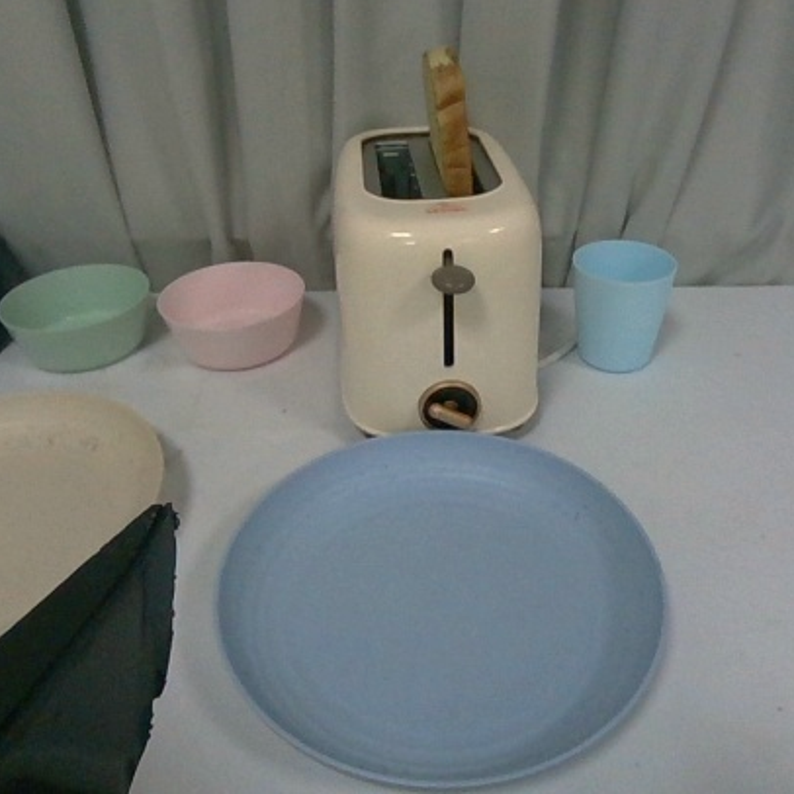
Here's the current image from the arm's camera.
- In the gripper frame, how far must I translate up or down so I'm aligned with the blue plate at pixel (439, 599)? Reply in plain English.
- For the arm to point straight at the blue plate at pixel (439, 599), its up/down shift in the tool frame is 25.7 cm down.
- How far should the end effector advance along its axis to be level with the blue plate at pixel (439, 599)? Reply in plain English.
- Along the gripper's pointing direction, the blue plate at pixel (439, 599) lies ahead of the fingertips by 21.0 cm.
